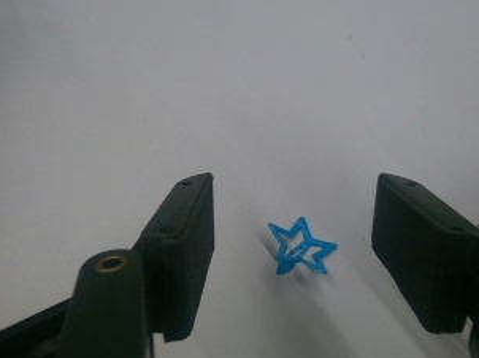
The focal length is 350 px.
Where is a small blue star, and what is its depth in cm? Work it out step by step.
Position in the image: (287, 258)
Edge pixels: (277, 251), (331, 242)
Apparent span = √((331 − 277)² + (251 − 242)²) = 55 px
Real span ≈ 2.3 cm
Depth = focal length × real span / apparent span = 350 × 2.3 / 55 = 14.6 cm
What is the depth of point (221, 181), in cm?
16.8
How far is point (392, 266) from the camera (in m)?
0.088
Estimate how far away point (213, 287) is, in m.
0.140
